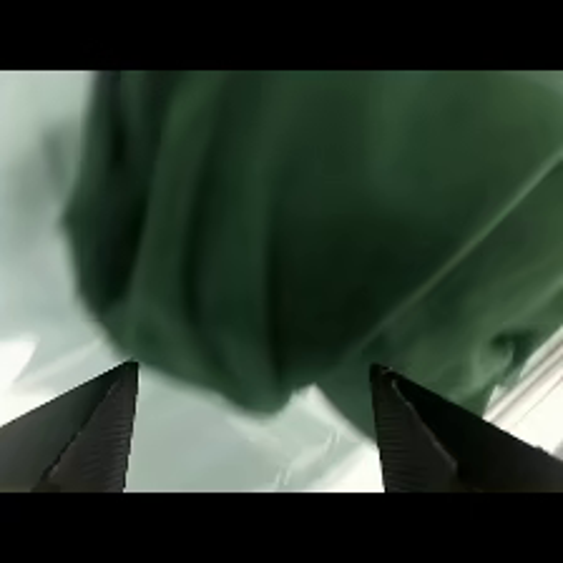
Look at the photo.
Question: the depth at the point at (56,267)? Roughly is fine.
Answer: 0.19 m

Question: Compute the depth of the point at (189,433) in camera coordinates. Roughly is fine.
Answer: 0.24 m

Question: Work out how far the point at (302,426) is from the camera's viewpoint. Roughly is fine.
Answer: 0.29 m

